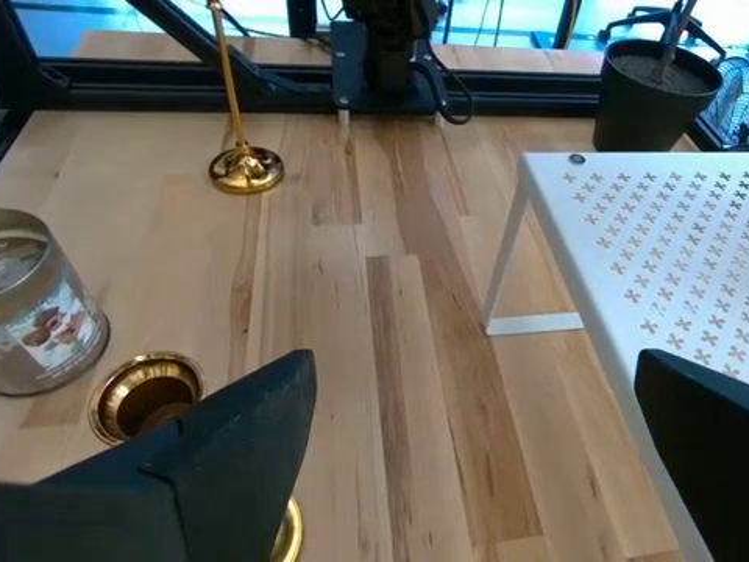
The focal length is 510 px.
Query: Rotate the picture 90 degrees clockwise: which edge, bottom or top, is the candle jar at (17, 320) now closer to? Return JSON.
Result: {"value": "top"}
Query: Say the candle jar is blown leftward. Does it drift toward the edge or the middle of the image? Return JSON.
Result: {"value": "the edge"}
